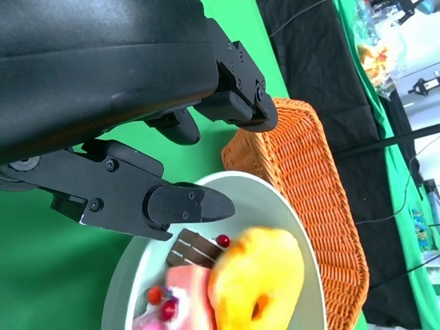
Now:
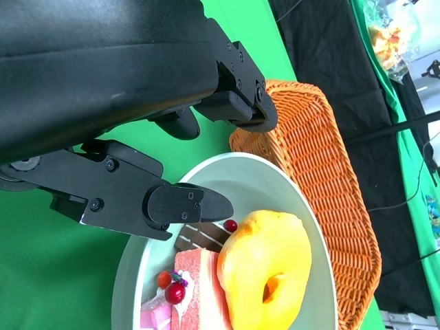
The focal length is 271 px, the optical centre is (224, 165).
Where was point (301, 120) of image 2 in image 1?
[292, 135]
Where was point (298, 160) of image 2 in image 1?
[288, 174]
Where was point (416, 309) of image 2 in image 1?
[404, 322]
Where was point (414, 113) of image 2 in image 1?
[401, 128]
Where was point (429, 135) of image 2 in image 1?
[415, 150]
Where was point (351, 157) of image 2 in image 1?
[340, 170]
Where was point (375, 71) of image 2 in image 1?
[363, 87]
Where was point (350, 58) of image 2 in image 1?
[340, 74]
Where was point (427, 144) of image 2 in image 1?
[414, 159]
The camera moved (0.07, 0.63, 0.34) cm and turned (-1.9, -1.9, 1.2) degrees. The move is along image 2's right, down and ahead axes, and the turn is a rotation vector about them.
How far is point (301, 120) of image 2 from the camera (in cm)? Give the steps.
Same point in image 1: (292, 135)
Lens distortion: small
With the camera's turn undone = (292, 135) rotated by (1.9, 1.9, -1.2) degrees = (301, 124)
Shift in y = 124 - 120 = 4 px, too small to triangulate
Depth by eye: about 43.8 cm
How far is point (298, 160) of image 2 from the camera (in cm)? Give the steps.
Same point in image 1: (288, 174)
Lens distortion: small
With the camera's turn undone = (288, 174) rotated by (1.9, 1.9, -1.2) degrees = (298, 164)
Shift in y = 164 - 160 = 4 px, too small to triangulate
Depth by eye: about 44.1 cm
